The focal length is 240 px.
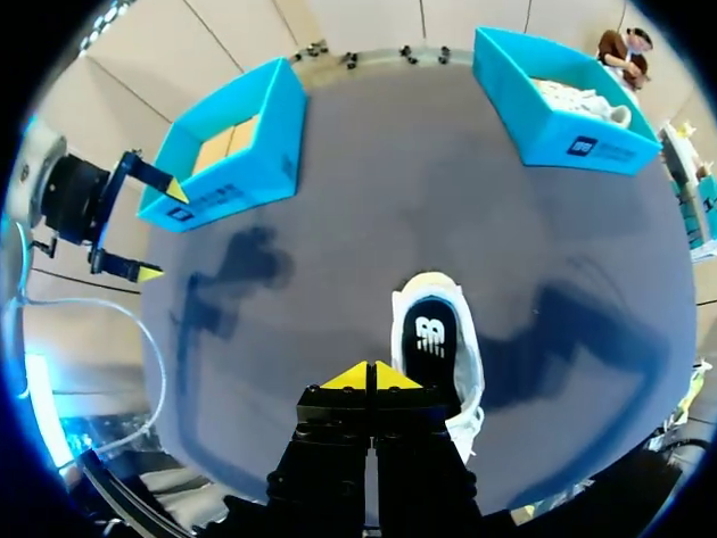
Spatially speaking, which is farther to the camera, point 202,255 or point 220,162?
point 202,255

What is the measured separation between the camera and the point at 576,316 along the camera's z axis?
0.251 meters

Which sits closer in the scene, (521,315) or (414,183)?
(521,315)

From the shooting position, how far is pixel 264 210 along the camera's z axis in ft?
1.373

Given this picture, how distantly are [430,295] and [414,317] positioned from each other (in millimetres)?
34

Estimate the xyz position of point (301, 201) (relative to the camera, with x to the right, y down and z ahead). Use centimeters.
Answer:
(-10.1, -11.7, 40.1)

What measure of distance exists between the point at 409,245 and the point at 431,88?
371 mm

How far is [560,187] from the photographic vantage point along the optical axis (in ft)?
0.955

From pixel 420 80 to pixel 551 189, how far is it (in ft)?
1.193

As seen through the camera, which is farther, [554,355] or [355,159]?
[355,159]

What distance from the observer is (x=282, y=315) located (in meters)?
0.367

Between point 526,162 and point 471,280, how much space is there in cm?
24.0

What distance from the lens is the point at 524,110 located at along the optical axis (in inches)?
9.82

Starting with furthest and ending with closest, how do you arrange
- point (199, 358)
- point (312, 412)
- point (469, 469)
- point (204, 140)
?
point (204, 140) > point (199, 358) > point (469, 469) > point (312, 412)

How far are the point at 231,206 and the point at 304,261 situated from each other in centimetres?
19.9

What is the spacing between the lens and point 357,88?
17.18 inches

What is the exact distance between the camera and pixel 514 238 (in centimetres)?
30.1

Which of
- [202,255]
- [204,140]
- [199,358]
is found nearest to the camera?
[199,358]

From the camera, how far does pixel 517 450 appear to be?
0.756 feet

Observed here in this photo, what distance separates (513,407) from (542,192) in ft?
1.140

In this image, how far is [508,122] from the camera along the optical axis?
0.318 m

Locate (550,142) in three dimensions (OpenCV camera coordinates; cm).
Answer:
(29.1, -20.0, 24.2)

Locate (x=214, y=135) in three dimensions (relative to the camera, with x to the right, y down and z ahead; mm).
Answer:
(-423, -387, 525)
